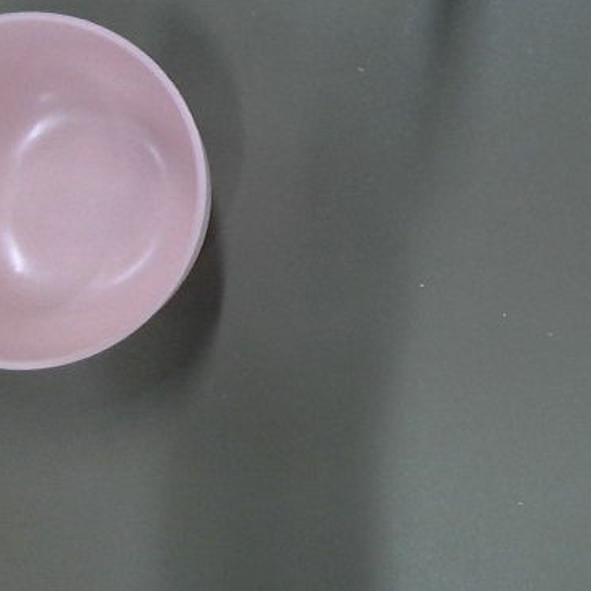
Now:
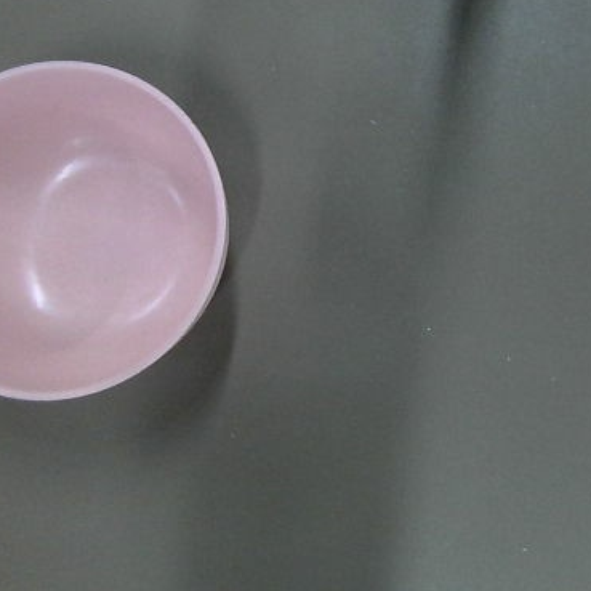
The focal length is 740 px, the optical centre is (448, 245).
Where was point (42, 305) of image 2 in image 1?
[21, 269]
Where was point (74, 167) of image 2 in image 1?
[47, 124]
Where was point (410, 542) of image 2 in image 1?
[408, 500]
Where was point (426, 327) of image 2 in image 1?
[420, 285]
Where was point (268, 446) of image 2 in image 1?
[261, 407]
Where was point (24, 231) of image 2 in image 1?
out of view
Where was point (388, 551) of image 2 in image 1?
[385, 510]
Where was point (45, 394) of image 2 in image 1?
[27, 363]
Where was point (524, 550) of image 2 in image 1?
[522, 506]
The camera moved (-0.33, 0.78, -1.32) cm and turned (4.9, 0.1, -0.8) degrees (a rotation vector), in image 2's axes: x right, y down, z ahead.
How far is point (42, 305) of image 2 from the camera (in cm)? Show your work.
In image 1: (21, 269)
Lens distortion: small
Corrected for the turn = (21, 269) rotated by (-4.9, -0.1, 0.8) degrees = (16, 327)
Shift in x = 16 - 42 = -26 px
Pixels from centre = 16 - 448 = -432 px
Depth = (focal length * move right - pixels from centre * move ahead) / shift = (740 * (-0.33) - (-432) * (-1.32)) / (-26) = (-244.2 - 570.24) / (-26) = -814.44 / (-26) = 31.3 cm
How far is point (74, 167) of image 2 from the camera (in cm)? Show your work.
In image 1: (47, 124)
Lens distortion: small
Corrected for the turn = (47, 124) rotated by (-4.9, -0.1, 0.8) degrees = (51, 183)
Shift in x = 51 - 74 = -23 px
Pixels from centre = 51 - 448 = -397 px
Depth = (focal length * move right - pixels from centre * move ahead) / shift = (740 * (-0.33) - (-397) * (-1.32)) / (-23) = (-244.2 - 524.04) / (-23) = -768.24 / (-23) = 33.4 cm
